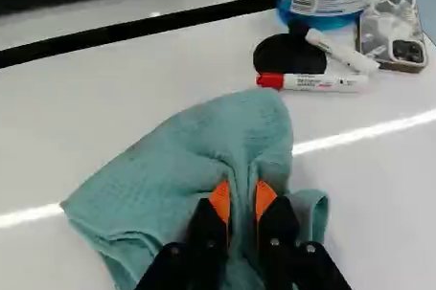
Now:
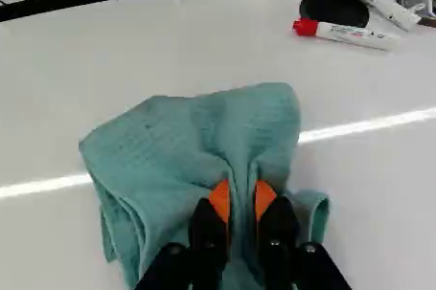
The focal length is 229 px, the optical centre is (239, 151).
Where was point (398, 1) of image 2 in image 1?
[356, 45]
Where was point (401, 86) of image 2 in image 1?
[363, 143]
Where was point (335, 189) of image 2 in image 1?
hidden
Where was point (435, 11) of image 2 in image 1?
[396, 55]
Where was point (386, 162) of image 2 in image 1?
[348, 238]
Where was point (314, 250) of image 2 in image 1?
on the gripper
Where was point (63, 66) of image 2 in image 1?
out of view
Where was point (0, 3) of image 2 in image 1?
out of view
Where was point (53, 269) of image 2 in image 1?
out of view
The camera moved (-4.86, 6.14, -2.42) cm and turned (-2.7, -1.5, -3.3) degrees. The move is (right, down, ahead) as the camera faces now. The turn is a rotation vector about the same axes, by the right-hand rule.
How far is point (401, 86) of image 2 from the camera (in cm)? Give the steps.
In image 1: (363, 143)
Lens distortion: small
Without the rotation = (363, 143) rotated by (2.7, 1.5, 3.3) degrees = (372, 139)
Parallax in y = 139 - 86 = 53 px
Pixels from centre = 139 - 151 = -12 px
Depth = (focal length * move down - pixels from centre * move ahead) / parallax = (229 * 6.14 - (-12) * (-2.42)) / 53 = (1406.06 - 29.04) / 53 = 1377.02 / 53 = 26.0 cm
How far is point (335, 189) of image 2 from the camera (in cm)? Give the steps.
In image 1: hidden, so can't triangulate
Depth ~ 21.4 cm
